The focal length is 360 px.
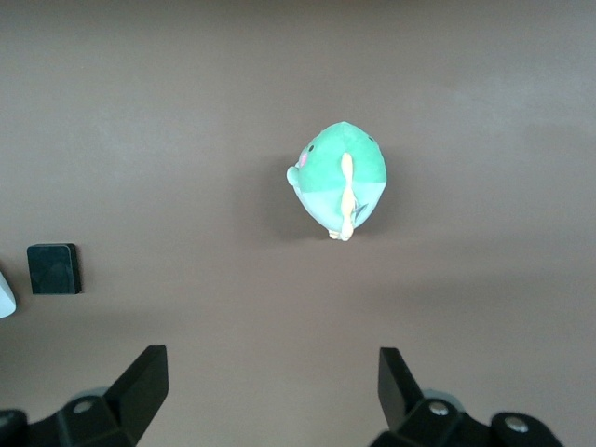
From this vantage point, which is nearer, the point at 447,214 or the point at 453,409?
the point at 453,409

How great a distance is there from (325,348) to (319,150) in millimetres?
354

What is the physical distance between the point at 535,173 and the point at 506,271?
6.34 inches

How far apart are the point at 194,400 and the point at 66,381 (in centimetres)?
22.6

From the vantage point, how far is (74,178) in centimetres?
57.5

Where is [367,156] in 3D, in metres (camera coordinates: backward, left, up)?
(-0.398, -0.074, 0.075)

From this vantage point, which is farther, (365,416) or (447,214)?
(365,416)

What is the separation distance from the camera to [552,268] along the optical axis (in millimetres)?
579

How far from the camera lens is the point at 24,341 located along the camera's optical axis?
614mm

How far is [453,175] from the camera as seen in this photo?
56.3cm

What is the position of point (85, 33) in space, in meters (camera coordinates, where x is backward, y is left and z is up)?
(-0.543, 0.328, 0.292)

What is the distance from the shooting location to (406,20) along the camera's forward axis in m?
0.533

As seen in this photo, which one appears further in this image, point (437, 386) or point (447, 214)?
point (437, 386)

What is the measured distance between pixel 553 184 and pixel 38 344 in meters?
0.892

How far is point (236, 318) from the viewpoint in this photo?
23.70 inches

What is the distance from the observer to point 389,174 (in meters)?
0.565

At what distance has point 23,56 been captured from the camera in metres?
0.550

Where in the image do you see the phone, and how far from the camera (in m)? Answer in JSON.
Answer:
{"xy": [53, 268], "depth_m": 0.582}
